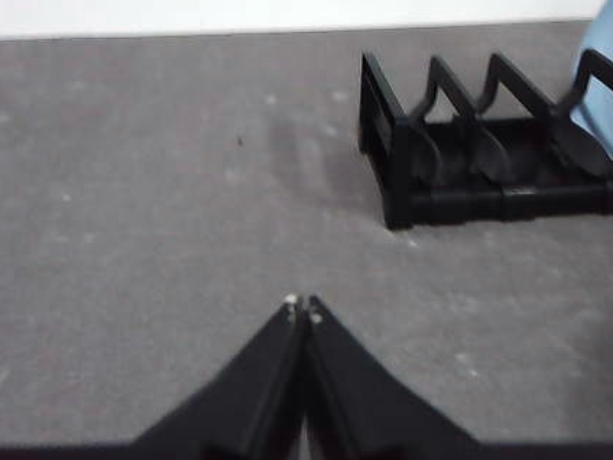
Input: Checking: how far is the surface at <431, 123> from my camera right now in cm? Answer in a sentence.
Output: From the lens, the surface at <431, 123> is about 51.6 cm away.
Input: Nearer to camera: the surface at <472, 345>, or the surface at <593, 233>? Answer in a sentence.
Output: Of the two, the surface at <472, 345> and the surface at <593, 233>, the one nearest the camera is the surface at <472, 345>.
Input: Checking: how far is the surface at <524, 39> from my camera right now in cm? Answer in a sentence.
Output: Seen from the camera, the surface at <524, 39> lies at a depth of 72.5 cm.
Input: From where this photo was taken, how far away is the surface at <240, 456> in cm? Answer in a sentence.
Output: The range from the camera to the surface at <240, 456> is 7.4 cm.
